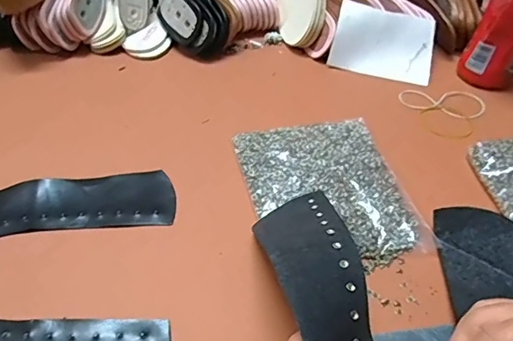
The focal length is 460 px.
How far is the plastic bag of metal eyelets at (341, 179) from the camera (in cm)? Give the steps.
Edges: (318, 123), (369, 272)
Real size ≈ 15.4 cm
Size in the image = √((369 − 318)² + (272 − 123)²) = 157 px
Depth = focal length × real size ÷ size in the image = 460 × 15.4 ÷ 157 = 45.1 cm
